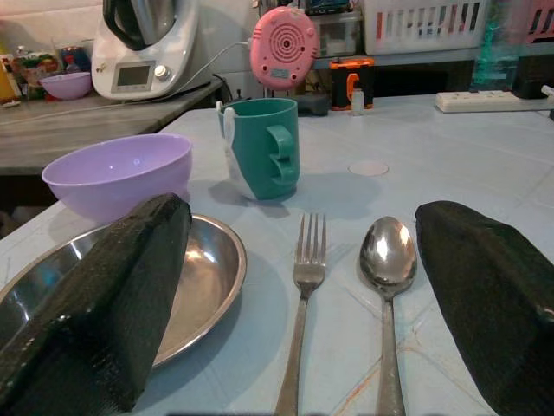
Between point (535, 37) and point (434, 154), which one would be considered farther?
point (535, 37)

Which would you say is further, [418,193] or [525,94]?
[525,94]

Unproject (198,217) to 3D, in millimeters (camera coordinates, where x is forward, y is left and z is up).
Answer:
(287, 64, -12)

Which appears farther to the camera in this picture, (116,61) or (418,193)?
(116,61)

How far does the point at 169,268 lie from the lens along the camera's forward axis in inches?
3.25

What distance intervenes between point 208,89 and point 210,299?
2.775 ft

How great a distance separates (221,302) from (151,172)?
0.138 meters

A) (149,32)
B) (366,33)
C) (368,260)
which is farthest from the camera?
(149,32)

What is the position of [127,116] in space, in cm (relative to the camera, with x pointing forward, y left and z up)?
(80.0, 34.0, 19.7)

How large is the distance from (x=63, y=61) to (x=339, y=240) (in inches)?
47.70

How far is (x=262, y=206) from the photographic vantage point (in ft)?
1.193

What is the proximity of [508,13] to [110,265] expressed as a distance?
74.9 cm

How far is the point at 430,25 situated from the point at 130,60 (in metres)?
0.708

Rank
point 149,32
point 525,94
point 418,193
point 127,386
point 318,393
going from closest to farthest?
point 127,386, point 318,393, point 418,193, point 525,94, point 149,32

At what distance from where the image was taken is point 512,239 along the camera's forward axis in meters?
0.070

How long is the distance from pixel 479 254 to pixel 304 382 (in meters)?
0.148

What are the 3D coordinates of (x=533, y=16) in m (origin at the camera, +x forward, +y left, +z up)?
(0.592, -0.430, 0.312)

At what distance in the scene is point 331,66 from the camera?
0.644 meters

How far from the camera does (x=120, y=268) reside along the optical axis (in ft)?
0.203

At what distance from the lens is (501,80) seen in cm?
62.4

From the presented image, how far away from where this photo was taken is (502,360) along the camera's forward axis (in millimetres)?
65

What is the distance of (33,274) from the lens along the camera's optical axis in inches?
9.60

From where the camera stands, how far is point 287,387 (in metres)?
0.185
